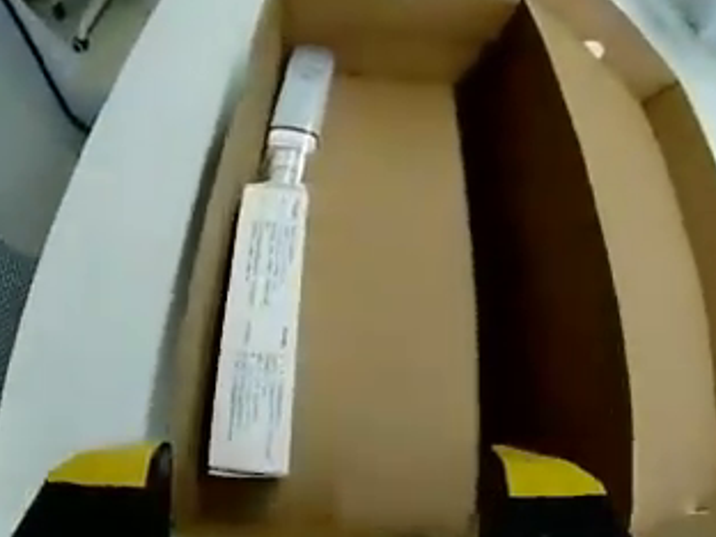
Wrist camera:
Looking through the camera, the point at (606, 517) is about 7.4 cm away.
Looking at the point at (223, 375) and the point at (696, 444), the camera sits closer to the point at (223, 375).
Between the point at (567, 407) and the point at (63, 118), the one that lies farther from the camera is the point at (63, 118).
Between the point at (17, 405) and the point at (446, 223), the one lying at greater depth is the point at (446, 223).
